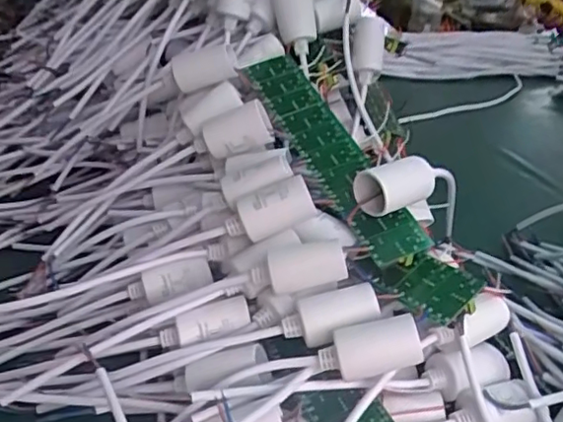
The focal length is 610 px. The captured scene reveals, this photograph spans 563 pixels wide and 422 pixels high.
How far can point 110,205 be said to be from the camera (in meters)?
0.465

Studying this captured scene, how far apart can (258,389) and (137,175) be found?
0.200 m

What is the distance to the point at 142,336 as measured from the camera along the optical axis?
36.0cm

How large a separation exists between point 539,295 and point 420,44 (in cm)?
72.4

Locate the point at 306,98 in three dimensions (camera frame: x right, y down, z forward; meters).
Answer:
(0.018, -0.082, 0.445)

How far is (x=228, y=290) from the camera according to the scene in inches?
14.14

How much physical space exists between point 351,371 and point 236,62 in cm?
24.6

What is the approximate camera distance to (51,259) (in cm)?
44.9

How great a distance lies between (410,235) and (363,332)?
0.243 ft

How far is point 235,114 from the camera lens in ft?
1.337

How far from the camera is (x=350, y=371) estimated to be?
0.317 m

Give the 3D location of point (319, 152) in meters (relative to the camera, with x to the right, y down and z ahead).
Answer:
(0.026, -0.040, 0.413)

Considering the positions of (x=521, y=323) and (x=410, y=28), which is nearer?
(x=521, y=323)

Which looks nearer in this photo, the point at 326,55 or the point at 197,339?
the point at 197,339

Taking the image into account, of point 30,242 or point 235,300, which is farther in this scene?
point 30,242

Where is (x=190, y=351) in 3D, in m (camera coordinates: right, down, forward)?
(-0.051, 0.079, 0.347)

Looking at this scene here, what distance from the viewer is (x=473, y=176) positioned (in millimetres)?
1066

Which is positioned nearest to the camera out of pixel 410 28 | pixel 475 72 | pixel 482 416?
pixel 482 416

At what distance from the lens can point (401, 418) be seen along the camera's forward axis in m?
0.331

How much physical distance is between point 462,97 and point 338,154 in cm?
61.1

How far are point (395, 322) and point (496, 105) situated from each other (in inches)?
29.32

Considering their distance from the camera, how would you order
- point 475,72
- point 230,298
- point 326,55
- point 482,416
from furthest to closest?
point 475,72 → point 326,55 → point 230,298 → point 482,416

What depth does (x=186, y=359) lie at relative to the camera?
1.136 ft
